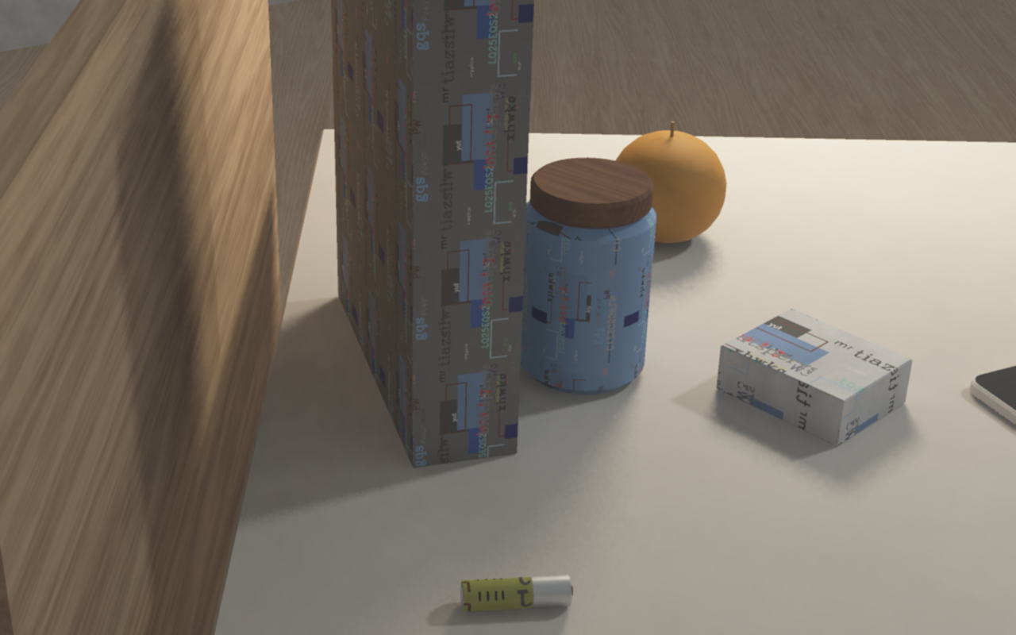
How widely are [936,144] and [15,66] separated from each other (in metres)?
2.983

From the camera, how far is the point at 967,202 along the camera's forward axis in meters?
1.162

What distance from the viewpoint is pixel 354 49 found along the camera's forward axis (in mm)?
862

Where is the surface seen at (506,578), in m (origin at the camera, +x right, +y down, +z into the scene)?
(-0.001, 0.120, 0.734)

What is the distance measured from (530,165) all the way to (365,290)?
0.321 metres

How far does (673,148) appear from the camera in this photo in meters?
1.049

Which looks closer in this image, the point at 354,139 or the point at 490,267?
the point at 490,267

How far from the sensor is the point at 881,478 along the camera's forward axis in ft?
2.757

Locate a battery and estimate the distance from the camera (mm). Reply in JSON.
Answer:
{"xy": [516, 593], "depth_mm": 728}

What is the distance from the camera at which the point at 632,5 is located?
4.358 meters

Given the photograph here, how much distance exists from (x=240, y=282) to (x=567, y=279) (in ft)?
1.001

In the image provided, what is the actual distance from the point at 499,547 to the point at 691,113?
2.963 metres

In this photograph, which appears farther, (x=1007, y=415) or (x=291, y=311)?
(x=291, y=311)

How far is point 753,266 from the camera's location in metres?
1.058

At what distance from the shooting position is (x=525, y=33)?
0.739m

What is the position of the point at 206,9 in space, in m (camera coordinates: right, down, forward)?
(-0.173, -0.177, 0.921)

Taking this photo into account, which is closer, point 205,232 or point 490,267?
point 490,267

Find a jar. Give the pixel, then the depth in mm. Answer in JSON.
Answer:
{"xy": [586, 275], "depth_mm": 864}

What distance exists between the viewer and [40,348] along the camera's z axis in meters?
0.565
